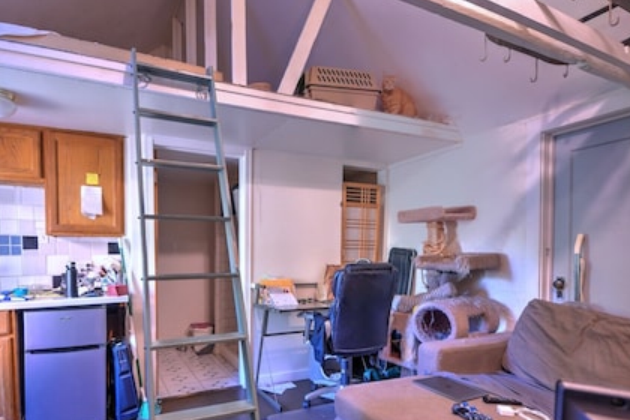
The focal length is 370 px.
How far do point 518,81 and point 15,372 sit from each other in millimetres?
3772

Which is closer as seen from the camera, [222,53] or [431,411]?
[431,411]

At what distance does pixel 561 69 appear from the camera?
2499mm

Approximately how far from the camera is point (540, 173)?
9.35 ft

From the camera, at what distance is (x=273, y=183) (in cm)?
340

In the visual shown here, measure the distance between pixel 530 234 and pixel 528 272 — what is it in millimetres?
269

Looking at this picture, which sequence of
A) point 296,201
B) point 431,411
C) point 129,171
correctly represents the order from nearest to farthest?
point 431,411
point 129,171
point 296,201

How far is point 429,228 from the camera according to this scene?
11.4 ft

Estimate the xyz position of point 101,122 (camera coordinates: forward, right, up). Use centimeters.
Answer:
(244, -153, 62)

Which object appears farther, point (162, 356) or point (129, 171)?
point (162, 356)

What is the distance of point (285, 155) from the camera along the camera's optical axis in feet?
11.4

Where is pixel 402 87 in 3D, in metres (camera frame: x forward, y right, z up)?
(3.20, 0.68, 1.00)

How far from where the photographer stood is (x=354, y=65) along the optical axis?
3.33 meters

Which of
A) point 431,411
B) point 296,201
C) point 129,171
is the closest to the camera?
point 431,411

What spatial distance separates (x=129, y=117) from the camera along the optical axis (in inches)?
93.6

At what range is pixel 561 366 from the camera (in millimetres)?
2154

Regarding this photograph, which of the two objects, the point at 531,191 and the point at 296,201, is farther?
the point at 296,201

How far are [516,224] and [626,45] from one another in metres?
1.34

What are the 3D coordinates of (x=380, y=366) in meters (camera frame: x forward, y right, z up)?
(3.30, 0.53, -1.36)

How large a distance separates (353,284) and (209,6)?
2.25 m

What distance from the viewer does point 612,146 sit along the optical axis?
2571mm

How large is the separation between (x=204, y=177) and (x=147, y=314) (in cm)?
315

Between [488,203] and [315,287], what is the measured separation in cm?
163
